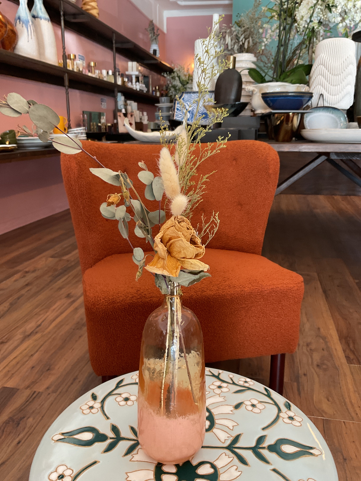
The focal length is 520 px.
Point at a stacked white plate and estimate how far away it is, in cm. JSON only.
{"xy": [32, 142], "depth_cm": 310.8}
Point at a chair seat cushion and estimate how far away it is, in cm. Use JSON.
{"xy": [215, 300], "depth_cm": 158.4}
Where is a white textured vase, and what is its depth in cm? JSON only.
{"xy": [334, 73], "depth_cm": 258.2}
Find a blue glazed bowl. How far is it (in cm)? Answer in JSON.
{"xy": [287, 100], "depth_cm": 232.6}
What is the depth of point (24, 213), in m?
3.652
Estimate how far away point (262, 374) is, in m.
1.847
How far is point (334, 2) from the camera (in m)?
2.503
